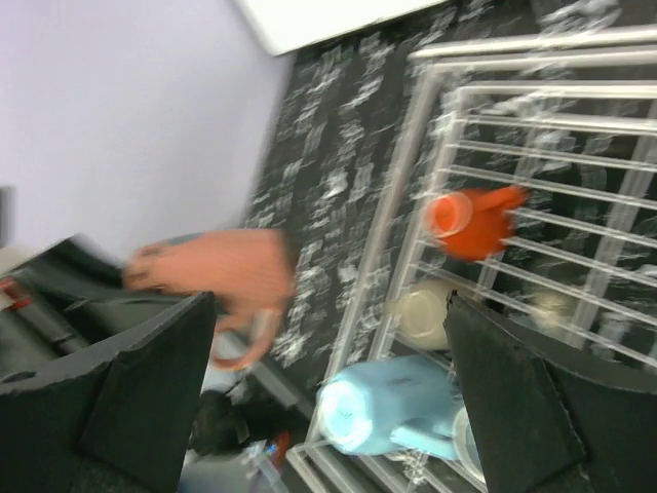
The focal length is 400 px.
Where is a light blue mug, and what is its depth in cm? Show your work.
Position in the image: (384, 406)
Opposite edges: (387, 453), (392, 359)
Apparent span = √((392 − 387)² + (453 − 359)²) = 94 px
Real span ≈ 7.5 cm
Distance from the camera = focal length × real span ÷ apparent span = 400 × 7.5 ÷ 94 = 31.9 cm
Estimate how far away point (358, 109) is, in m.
0.590
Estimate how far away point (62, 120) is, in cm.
60.3
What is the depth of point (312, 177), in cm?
64.7
